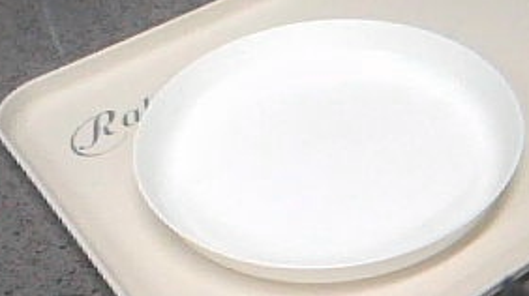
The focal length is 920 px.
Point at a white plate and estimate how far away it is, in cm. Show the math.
Position in the image: (321, 148)
Endpoints: (136, 149), (520, 149)
Size in pixels = 520 - 136 = 384 px
Real size ≈ 18.0 cm
Distance from the camera = focal length * real size / size in pixels = 920 * 18.0 / 384 = 43.1 cm
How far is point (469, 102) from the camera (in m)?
0.46
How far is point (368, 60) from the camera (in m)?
0.49
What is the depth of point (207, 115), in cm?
47.4
